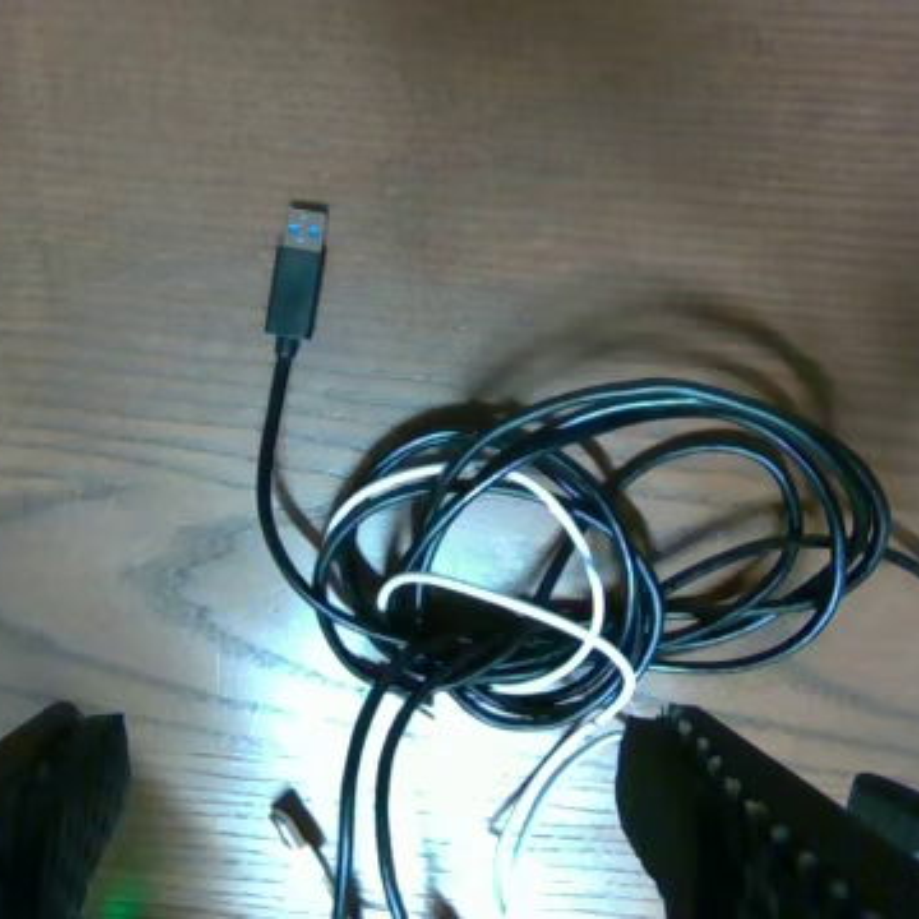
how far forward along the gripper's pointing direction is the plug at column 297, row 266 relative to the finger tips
about 187 millimetres
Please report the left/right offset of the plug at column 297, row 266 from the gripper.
left 24 millimetres
